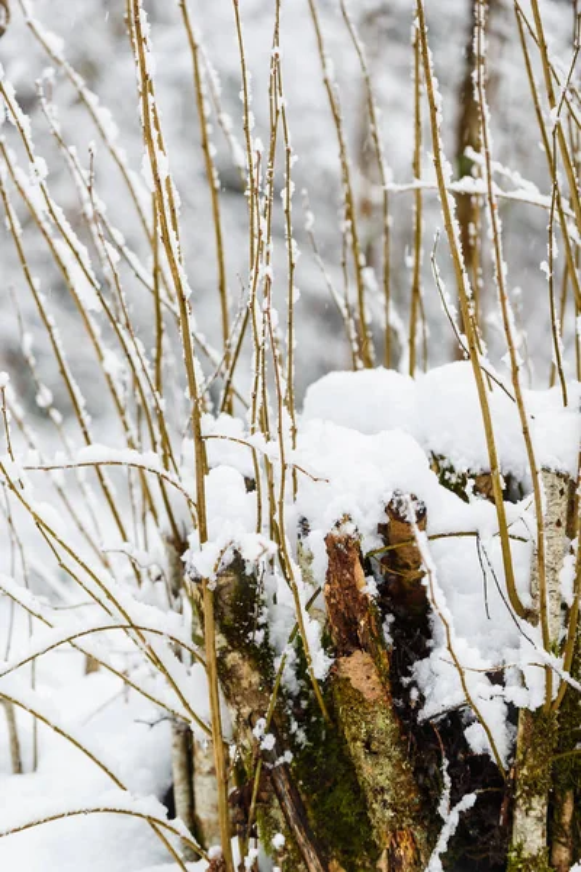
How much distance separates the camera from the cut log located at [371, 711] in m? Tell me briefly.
Approximately 1.10 m.
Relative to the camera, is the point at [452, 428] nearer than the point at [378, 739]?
No
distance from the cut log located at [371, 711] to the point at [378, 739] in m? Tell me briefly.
0.04 m or so.
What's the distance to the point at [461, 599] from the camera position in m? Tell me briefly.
That's 1.23 m.
